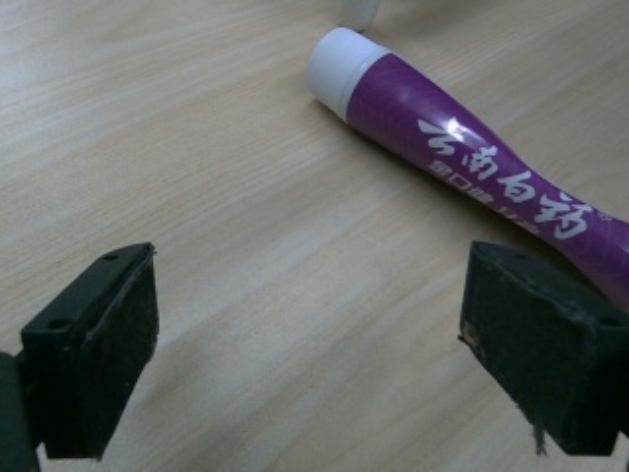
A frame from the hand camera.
What is the true 3D distance from the tube @ column 492, row 187 to the spot at column 610, row 358? 0.080m
In this picture, how far from the camera is the tube @ column 492, row 187? 0.136m
How far off is the spot at column 232, row 412 from whoever took this picture? 0.109m
which is deeper the spot at column 610, row 358 or the spot at column 158, row 354 The spot at column 158, row 354
Check: the spot at column 136, row 331 nearer than 0.2m to camera? (yes/no) Yes
How far is the spot at column 384, row 164 from where the picture was taken? 0.162m
